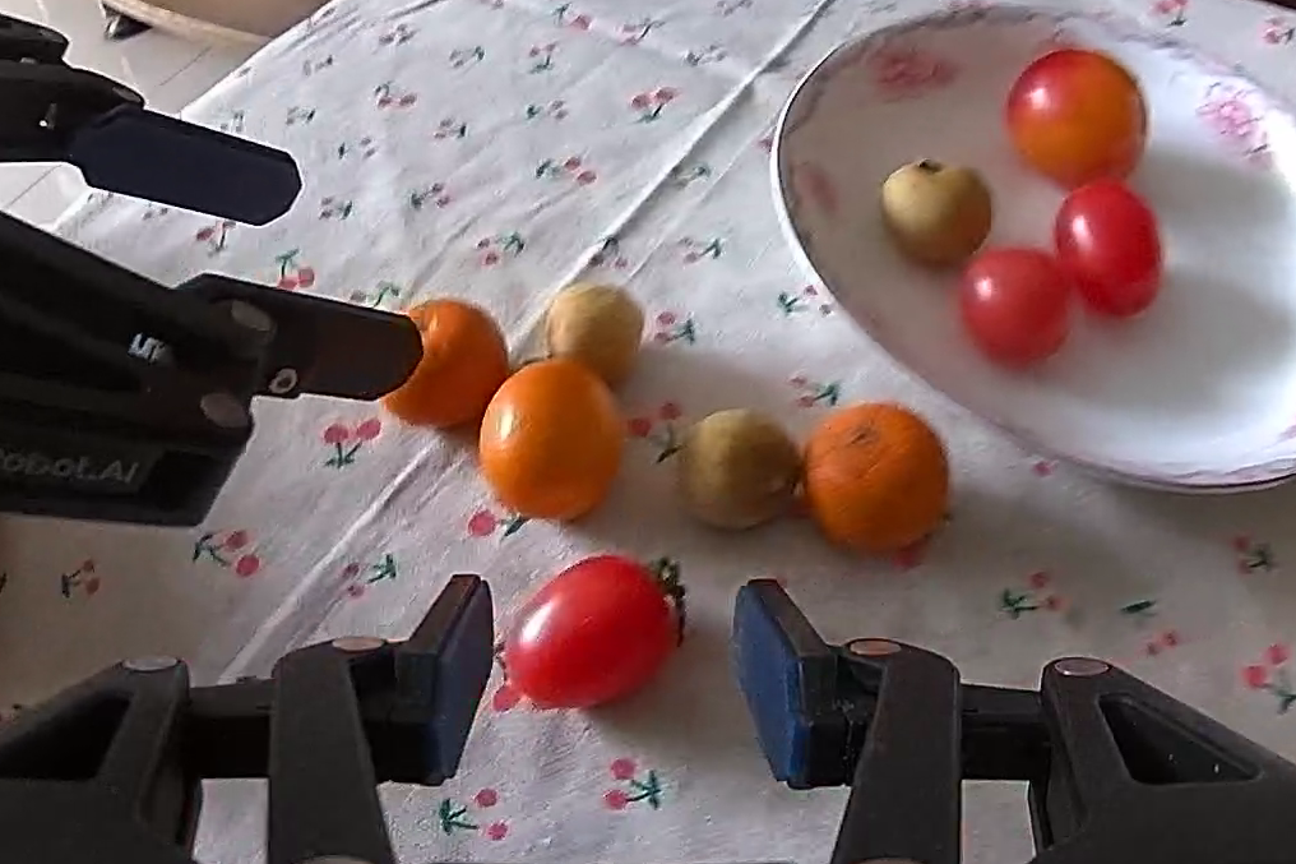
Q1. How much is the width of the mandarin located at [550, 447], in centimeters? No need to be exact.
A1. 3

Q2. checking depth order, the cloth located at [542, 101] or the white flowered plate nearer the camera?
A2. white flowered plate

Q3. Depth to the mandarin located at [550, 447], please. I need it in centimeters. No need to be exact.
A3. 20

